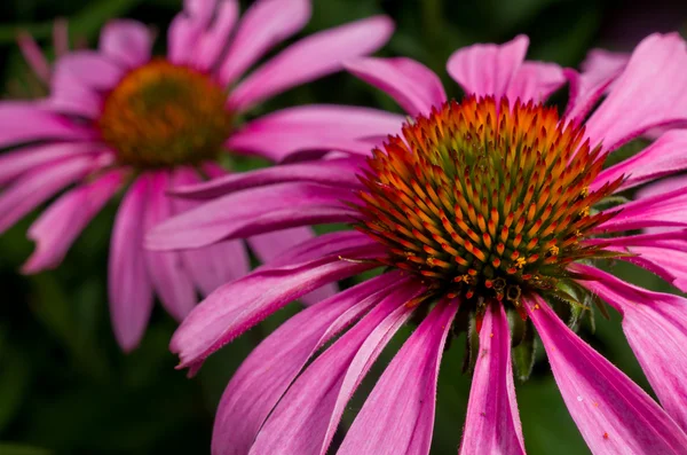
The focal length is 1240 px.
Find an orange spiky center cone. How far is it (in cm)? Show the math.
Location: (484, 198)
Endpoints: (358, 205), (620, 182)
Size in pixels = √((620 - 358)² + (205 - 182)²) = 263 px
Physical size ≈ 3.3 cm
Distance from the camera = focal length × physical size / size in pixels = 1240 × 3.3 / 263 = 15.6 cm
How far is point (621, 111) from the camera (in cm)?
16.3
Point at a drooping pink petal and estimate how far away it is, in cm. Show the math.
Location: (263, 298)
Endpoints: (170, 346), (369, 241)
Size in pixels = √((369 - 170)² + (346 - 241)²) = 225 px
Physical size ≈ 2.8 cm
Distance from the camera = focal length × physical size / size in pixels = 1240 × 2.8 / 225 = 15.4 cm
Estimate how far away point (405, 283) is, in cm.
15.7
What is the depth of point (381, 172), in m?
0.159
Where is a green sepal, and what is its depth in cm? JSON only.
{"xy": [471, 346], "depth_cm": 14.5}
